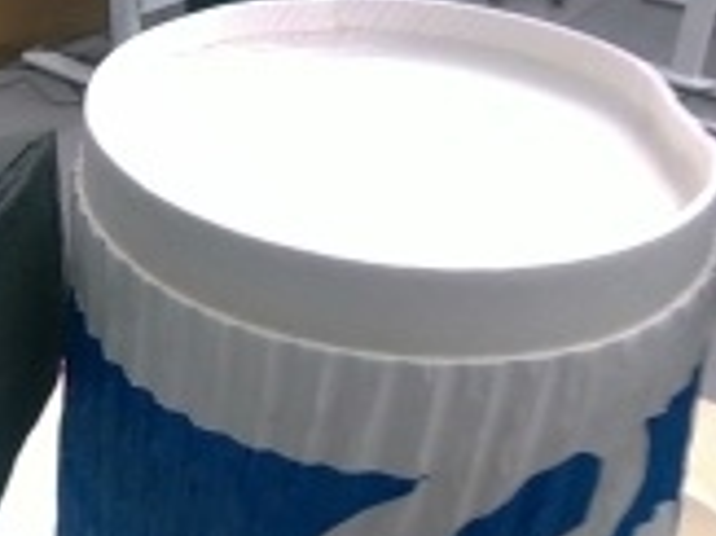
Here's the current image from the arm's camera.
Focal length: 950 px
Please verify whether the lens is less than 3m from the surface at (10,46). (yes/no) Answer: Yes
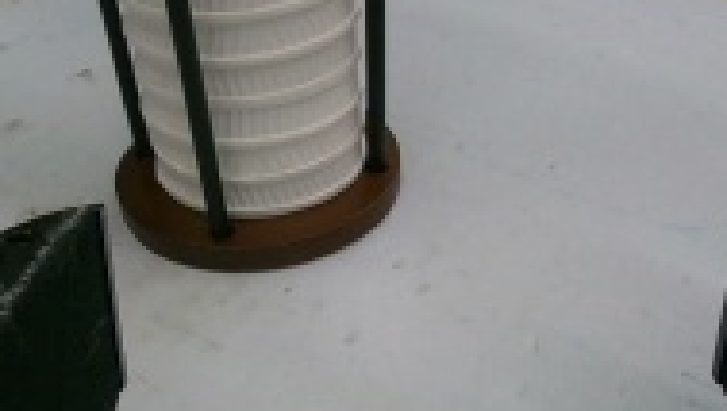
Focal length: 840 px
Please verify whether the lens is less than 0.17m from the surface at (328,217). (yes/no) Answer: No
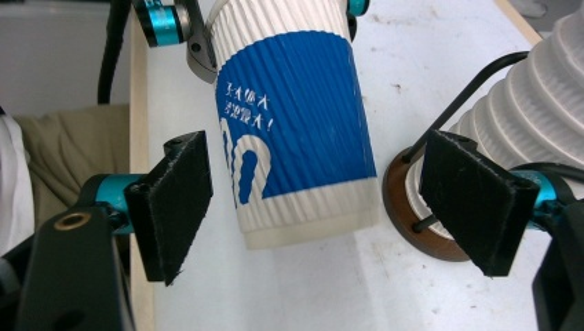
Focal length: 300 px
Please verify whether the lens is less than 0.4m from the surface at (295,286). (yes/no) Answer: Yes
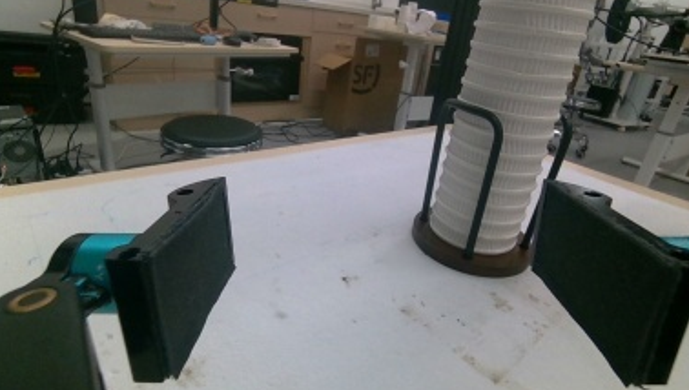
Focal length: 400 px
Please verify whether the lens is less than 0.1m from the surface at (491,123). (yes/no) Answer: No
